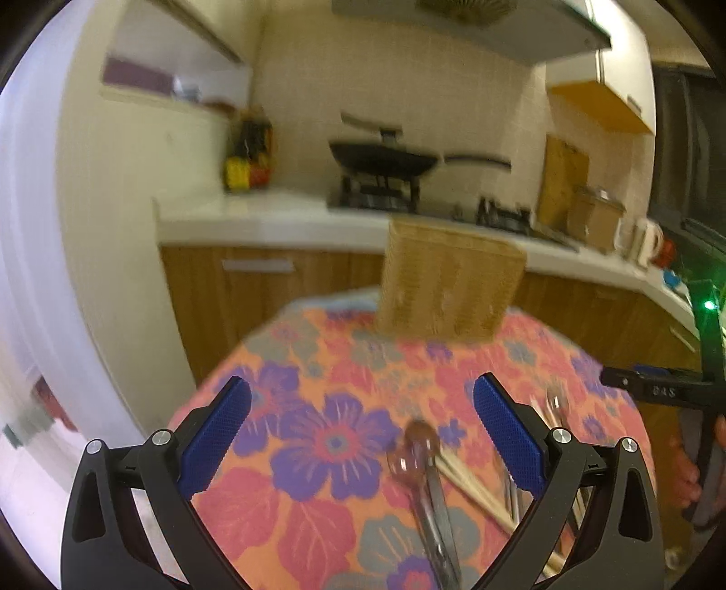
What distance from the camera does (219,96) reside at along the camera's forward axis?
74.3 cm

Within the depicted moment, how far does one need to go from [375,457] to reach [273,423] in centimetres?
9.9

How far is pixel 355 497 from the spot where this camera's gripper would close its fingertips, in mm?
131

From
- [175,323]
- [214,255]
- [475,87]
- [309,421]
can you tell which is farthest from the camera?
[475,87]

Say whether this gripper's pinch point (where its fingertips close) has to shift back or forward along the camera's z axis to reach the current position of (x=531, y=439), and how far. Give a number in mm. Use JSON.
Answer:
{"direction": "back", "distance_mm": 66}

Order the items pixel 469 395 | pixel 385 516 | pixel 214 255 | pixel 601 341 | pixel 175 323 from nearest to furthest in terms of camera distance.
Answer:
pixel 385 516 → pixel 469 395 → pixel 214 255 → pixel 175 323 → pixel 601 341

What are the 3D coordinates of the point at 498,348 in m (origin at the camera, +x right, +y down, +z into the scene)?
(0.205, 0.071, 0.380)

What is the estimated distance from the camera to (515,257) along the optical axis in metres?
0.32

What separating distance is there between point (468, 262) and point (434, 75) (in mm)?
979

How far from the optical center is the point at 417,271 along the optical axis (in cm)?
32.7

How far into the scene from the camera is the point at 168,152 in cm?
41.4

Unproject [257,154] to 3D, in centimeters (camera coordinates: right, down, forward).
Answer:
(-33.4, -46.9, 75.8)

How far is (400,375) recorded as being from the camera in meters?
0.31

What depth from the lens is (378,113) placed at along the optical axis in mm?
875

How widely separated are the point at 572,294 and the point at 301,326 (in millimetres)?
725

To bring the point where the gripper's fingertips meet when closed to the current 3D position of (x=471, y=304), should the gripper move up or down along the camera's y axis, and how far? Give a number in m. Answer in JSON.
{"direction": "up", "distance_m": 0.030}

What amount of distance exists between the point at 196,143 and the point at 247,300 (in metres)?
0.43

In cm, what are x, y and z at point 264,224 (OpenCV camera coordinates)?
(-17.5, -13.6, 46.6)

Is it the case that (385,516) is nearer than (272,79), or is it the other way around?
(385,516)

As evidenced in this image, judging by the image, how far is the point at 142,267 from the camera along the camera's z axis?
0.41 m

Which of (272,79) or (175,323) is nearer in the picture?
(175,323)

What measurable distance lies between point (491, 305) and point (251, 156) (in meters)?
0.77

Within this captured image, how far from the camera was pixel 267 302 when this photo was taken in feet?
1.82

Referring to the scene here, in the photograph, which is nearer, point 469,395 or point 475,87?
point 469,395

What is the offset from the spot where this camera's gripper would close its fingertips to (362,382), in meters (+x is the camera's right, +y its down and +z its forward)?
(0.000, 0.055, 0.167)

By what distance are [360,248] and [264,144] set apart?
600 millimetres

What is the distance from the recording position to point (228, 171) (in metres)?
0.70
